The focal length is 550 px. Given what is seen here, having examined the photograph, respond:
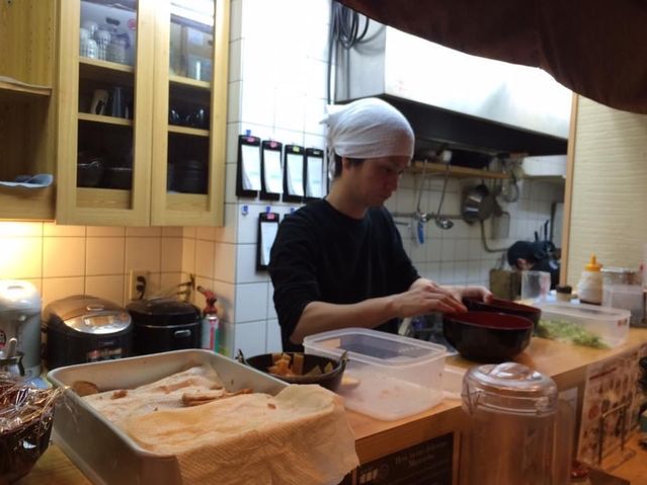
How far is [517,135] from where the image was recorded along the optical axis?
2.88 meters

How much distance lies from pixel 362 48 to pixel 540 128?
1042 millimetres

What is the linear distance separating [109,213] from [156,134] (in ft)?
1.07

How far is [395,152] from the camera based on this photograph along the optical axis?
1.40m

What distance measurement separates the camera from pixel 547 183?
150 inches

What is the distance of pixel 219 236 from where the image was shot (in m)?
2.18

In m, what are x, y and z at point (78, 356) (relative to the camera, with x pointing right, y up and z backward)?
(-0.75, -0.35, -1.70)

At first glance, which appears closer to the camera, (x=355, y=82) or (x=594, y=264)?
(x=594, y=264)

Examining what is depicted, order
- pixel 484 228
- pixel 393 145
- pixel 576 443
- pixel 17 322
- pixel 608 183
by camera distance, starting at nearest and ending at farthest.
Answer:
pixel 576 443 < pixel 393 145 < pixel 17 322 < pixel 608 183 < pixel 484 228

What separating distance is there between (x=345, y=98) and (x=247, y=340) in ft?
3.40

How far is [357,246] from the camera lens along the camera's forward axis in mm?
1502

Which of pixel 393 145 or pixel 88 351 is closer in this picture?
pixel 393 145

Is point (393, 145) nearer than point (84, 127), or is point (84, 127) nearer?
point (393, 145)

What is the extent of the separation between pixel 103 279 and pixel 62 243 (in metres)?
0.21

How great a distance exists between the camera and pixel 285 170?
7.28ft

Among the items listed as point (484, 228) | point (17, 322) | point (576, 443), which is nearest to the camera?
point (576, 443)

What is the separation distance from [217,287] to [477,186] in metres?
1.76

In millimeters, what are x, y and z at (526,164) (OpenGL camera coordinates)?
(1266, 487, -3448)

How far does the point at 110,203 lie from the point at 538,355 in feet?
4.68

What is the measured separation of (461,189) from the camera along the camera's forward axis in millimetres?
3214

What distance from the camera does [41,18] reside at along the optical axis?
174 centimetres

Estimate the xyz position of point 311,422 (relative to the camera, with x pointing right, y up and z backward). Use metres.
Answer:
(-0.01, -0.19, -0.59)

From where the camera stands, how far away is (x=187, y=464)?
0.50 meters
